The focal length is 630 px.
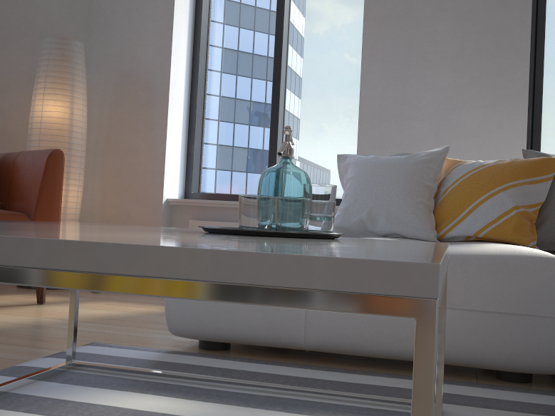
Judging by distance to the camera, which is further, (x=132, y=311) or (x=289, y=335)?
(x=132, y=311)

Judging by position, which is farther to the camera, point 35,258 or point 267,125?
point 267,125

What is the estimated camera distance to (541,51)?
4047 mm

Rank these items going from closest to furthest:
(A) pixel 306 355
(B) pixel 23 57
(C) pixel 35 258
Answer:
(C) pixel 35 258, (A) pixel 306 355, (B) pixel 23 57

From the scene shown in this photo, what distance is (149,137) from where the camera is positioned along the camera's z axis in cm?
433

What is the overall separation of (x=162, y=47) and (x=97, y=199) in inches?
44.9

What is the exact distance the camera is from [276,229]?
1.35 metres

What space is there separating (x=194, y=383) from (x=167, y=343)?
0.63m

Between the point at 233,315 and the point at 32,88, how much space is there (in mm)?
2862

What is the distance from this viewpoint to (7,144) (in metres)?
4.24

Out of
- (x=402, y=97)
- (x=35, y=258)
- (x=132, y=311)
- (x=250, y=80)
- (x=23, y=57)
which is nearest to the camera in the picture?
(x=35, y=258)

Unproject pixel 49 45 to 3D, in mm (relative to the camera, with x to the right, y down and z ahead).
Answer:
(-1405, -1005, 3939)

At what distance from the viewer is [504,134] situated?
3.70 m

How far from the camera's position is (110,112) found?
4.41 meters

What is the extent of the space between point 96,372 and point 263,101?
10.0 feet

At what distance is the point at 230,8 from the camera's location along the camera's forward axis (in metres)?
4.70

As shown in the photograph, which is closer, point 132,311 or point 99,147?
point 132,311

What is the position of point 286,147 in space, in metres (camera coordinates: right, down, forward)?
(0.02, -0.15, 1.51)

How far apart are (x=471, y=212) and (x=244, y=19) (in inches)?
108

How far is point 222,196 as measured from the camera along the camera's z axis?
4.53 m

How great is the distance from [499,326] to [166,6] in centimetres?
329

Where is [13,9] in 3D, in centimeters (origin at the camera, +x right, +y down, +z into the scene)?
(-175, -132, 425)

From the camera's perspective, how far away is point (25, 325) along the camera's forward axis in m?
2.64
